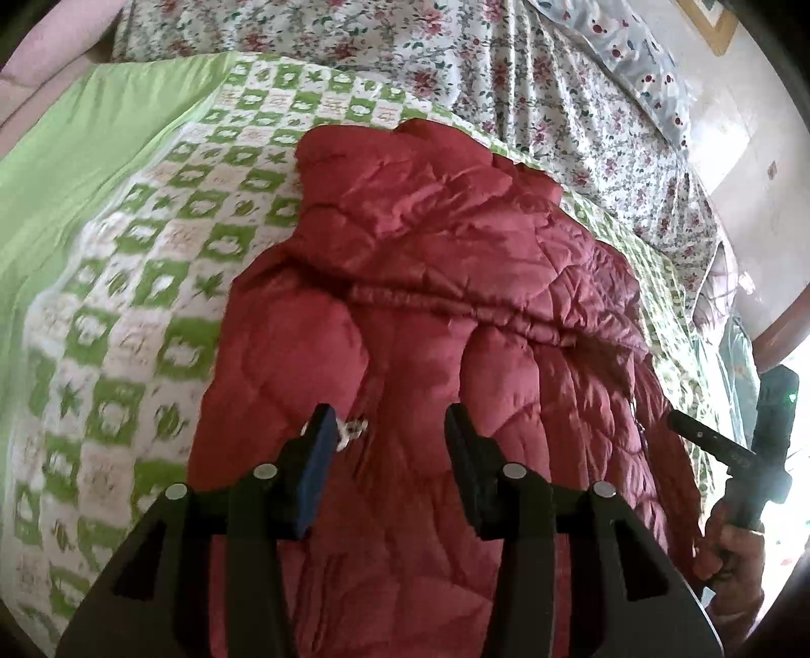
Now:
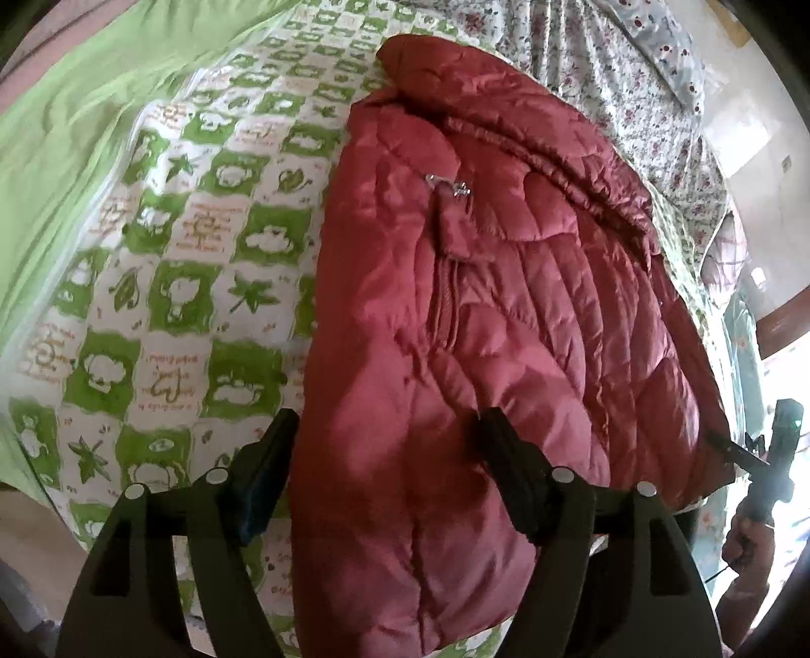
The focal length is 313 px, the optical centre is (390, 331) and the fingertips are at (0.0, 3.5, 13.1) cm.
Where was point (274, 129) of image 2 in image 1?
[149, 336]
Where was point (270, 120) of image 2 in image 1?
[145, 319]
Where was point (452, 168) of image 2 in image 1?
[349, 386]
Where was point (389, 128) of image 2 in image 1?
[265, 335]
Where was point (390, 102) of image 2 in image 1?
[278, 270]
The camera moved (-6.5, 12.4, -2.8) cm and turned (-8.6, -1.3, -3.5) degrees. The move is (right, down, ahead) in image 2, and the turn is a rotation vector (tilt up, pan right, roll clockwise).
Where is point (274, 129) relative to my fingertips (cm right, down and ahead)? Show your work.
In image 1: (149, 336)
Lens distortion: too large to triangulate
Depth ≈ 19.1 cm
Right of the camera ≈ -8.8 cm
Down from the camera ≈ -15.5 cm
Offset = (right, down, depth) − fingertips = (-8.8, -15.5, 19.1) − (0.0, 3.5, 13.1) = (-8.8, -19.0, 6.0) cm
Between the fingers? no
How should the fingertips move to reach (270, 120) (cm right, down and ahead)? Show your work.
In image 1: (145, 319)
Lens distortion: too large to triangulate
Depth ≈ 19.3 cm
Right of the camera ≈ -9.5 cm
Down from the camera ≈ -16.7 cm
Offset = (right, down, depth) − fingertips = (-9.5, -16.7, 19.3) − (0.0, 3.5, 13.1) = (-9.5, -20.2, 6.2) cm
Between the fingers? no
